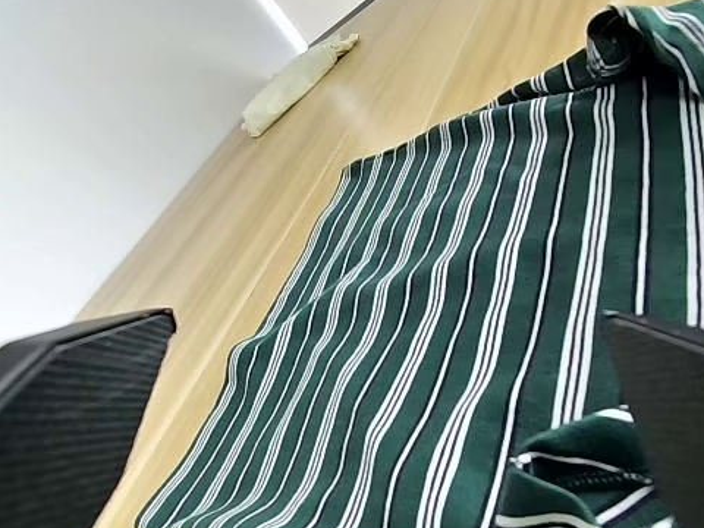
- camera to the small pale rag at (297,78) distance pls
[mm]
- 689 millimeters
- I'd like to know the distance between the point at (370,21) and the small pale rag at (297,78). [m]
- 0.16 meters
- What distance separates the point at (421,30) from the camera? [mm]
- 520 millimeters
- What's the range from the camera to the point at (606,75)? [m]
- 0.23 meters
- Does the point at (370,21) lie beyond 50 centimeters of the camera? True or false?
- true
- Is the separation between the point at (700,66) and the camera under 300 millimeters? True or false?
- true
